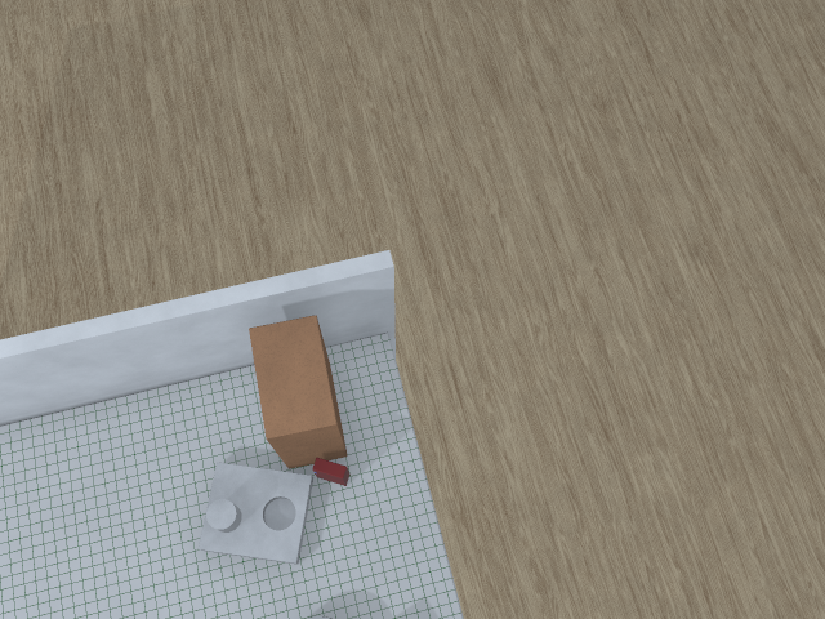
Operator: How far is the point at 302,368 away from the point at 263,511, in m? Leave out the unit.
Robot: 0.215
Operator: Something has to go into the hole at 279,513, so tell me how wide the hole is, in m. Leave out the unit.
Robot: 0.038
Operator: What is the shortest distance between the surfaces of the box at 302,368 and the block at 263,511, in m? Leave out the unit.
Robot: 0.006
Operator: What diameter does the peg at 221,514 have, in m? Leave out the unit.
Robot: 0.033
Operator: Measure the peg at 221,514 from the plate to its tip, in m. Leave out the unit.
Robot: 0.035
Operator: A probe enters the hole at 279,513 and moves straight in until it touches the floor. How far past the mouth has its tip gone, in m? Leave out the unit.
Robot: 0.014
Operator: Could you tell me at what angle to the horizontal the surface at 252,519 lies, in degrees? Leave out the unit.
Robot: 0
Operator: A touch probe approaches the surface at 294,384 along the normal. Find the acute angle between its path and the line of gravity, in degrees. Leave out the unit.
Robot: 0
